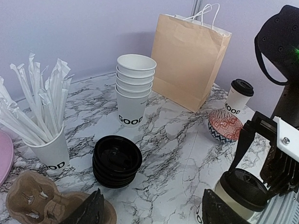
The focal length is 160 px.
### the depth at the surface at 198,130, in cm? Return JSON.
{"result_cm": 46.4}

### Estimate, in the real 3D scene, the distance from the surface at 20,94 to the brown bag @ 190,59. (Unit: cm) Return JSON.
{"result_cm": 59.5}

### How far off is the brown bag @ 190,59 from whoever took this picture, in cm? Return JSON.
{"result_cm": 44.8}

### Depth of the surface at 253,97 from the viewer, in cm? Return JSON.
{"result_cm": 65.2}

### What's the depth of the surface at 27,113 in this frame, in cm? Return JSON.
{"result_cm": 41.4}

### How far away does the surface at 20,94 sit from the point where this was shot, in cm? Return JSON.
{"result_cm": 46.3}

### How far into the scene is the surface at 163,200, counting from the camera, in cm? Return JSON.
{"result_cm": 29.6}

